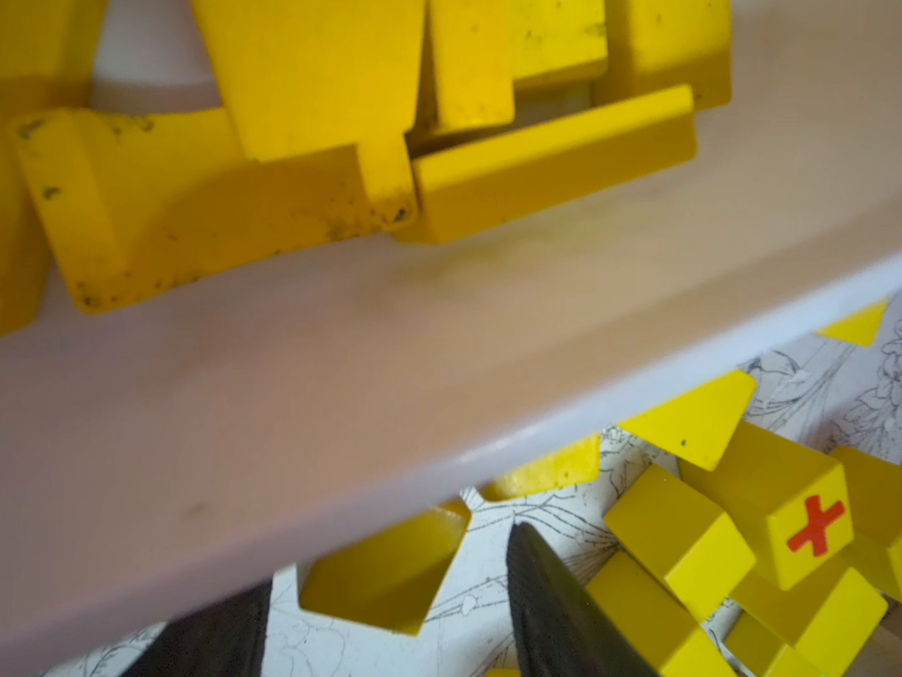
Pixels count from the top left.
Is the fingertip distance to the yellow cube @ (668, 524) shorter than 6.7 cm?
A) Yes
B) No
B) No
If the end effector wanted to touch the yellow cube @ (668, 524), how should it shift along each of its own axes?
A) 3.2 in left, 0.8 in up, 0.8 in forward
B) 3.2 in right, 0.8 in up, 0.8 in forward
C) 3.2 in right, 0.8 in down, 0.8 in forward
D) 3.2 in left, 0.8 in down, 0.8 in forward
C) 3.2 in right, 0.8 in down, 0.8 in forward
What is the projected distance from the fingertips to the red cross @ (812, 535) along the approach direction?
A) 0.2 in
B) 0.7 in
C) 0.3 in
B) 0.7 in
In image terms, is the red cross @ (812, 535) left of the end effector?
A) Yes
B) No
B) No
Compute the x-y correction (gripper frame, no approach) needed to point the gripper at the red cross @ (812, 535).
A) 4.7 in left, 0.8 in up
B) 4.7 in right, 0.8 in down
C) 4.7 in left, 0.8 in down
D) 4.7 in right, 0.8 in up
B) 4.7 in right, 0.8 in down
